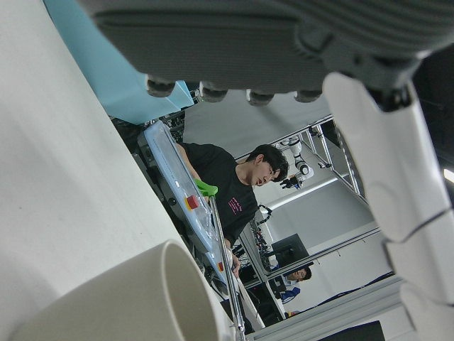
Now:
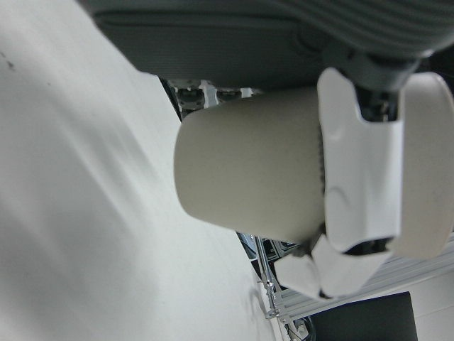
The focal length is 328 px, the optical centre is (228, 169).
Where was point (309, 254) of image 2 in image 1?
on the gripper
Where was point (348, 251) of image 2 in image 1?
on the gripper
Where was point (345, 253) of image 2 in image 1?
on the gripper
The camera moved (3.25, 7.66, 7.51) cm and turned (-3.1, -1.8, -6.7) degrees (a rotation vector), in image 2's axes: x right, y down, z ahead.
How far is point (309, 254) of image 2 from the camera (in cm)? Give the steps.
In image 1: it moves with the camera, so can't triangulate
Depth: about 10.8 cm
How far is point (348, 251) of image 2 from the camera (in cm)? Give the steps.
In image 1: it moves with the camera, so can't triangulate
Depth: about 8.9 cm
